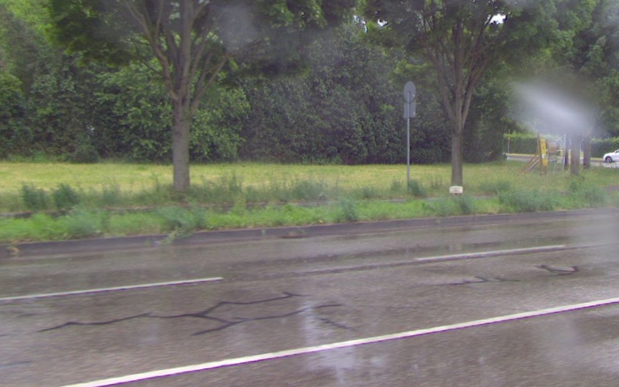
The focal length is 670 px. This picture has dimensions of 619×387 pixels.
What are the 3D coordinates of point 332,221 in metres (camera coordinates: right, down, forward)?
(0.46, 0.50, 12.92)

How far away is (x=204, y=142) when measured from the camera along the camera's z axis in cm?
4483

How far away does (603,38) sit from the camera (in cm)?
2661

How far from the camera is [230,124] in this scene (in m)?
47.8

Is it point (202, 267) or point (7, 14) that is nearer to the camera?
point (202, 267)

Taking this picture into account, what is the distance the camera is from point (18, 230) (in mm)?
10527

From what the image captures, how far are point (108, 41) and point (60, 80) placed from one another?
27.2 m

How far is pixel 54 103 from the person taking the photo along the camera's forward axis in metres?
43.2

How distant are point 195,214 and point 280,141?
123ft

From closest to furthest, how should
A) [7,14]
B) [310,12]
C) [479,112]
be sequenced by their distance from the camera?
[310,12]
[7,14]
[479,112]

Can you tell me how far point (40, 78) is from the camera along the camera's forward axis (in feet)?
141

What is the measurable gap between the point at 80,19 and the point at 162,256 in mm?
8405

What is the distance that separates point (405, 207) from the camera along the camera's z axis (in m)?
14.0

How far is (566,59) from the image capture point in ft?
84.4

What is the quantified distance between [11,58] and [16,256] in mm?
41509

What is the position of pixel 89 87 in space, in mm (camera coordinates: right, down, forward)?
(-14316, -6709, 44122)

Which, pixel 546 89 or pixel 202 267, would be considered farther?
pixel 546 89

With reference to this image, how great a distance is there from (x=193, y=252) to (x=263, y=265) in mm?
1477

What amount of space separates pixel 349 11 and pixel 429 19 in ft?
17.8

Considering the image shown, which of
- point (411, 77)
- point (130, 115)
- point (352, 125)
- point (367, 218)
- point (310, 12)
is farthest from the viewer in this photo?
point (352, 125)

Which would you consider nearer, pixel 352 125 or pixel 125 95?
pixel 125 95

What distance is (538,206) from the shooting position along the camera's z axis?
1561 centimetres

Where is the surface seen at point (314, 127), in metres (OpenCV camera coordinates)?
(0.41, -4.78, 50.74)
